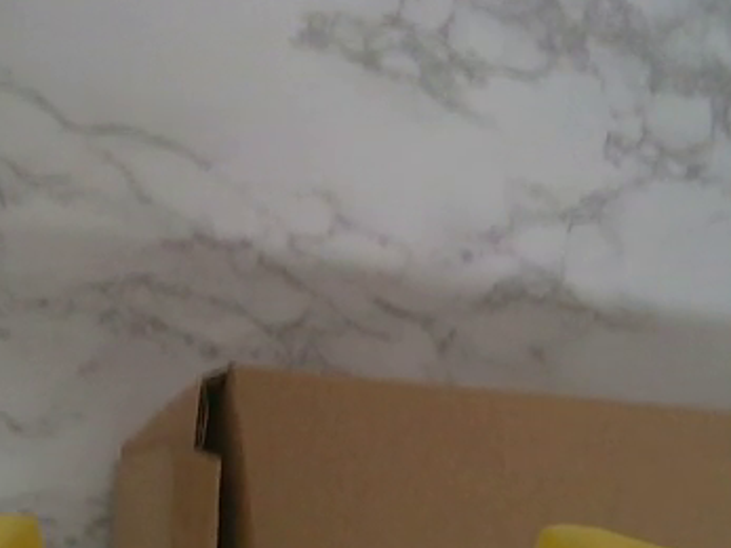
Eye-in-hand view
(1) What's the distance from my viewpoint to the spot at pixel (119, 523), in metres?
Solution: 0.161 metres
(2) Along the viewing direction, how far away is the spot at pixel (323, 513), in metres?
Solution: 0.158 metres
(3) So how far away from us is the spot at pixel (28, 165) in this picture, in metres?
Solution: 0.181 metres
